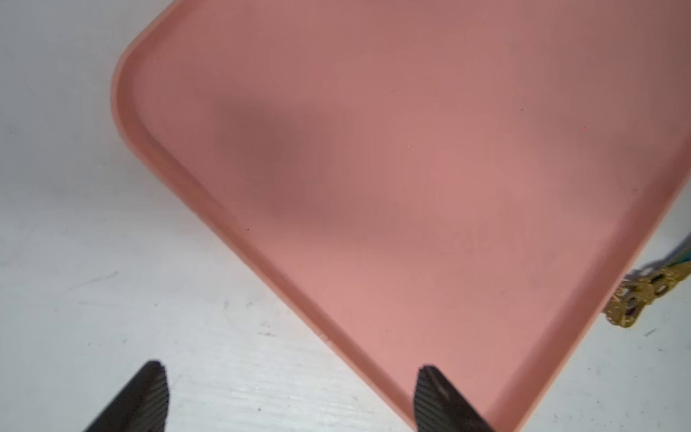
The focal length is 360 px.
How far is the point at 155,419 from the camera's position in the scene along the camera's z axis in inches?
3.45

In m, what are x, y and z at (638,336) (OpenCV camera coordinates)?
(0.176, 0.067, 0.261)

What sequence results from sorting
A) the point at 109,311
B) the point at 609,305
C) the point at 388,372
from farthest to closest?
1. the point at 609,305
2. the point at 388,372
3. the point at 109,311

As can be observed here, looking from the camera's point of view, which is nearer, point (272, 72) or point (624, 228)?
point (272, 72)

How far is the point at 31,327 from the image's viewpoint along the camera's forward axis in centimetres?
15.4

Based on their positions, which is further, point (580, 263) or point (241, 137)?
point (580, 263)

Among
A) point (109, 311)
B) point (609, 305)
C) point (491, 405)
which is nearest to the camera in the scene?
point (109, 311)

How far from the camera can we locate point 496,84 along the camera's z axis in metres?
0.217

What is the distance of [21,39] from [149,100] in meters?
0.063

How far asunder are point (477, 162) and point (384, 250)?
2.82 inches

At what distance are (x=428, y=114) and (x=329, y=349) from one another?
129mm

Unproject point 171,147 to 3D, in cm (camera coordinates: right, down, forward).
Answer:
(-8.4, -3.1, 16.4)

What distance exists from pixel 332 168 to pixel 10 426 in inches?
7.28

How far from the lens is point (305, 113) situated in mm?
182

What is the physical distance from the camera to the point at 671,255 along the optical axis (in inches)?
10.52

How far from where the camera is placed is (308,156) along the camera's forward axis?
7.26 inches

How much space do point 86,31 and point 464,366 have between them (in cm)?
25.4

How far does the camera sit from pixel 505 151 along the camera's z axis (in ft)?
0.725

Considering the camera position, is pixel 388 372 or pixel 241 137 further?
pixel 388 372

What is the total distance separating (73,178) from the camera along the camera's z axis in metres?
0.154

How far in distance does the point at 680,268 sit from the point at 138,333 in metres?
0.318

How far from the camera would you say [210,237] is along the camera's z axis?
17.5 centimetres

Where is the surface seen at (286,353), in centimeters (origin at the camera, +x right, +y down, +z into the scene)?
(-3.1, 6.4, 19.0)
